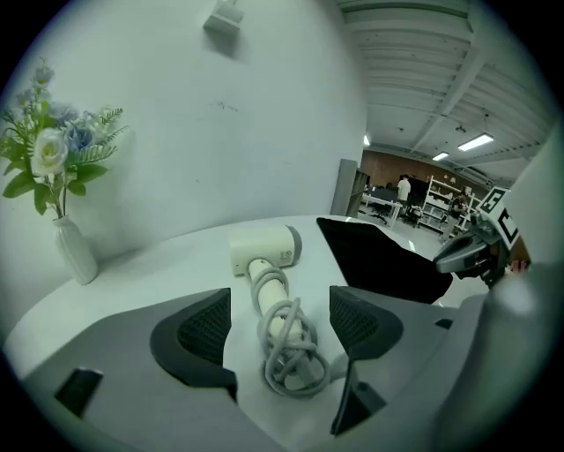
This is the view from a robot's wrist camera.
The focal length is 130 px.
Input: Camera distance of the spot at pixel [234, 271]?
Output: approximately 0.194 m
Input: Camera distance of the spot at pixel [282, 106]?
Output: approximately 0.380 m
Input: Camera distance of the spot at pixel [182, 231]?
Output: approximately 0.291 m
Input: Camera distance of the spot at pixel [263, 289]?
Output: approximately 0.142 m
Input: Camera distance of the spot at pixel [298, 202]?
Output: approximately 0.666 m
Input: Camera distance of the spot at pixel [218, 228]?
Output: approximately 0.345 m
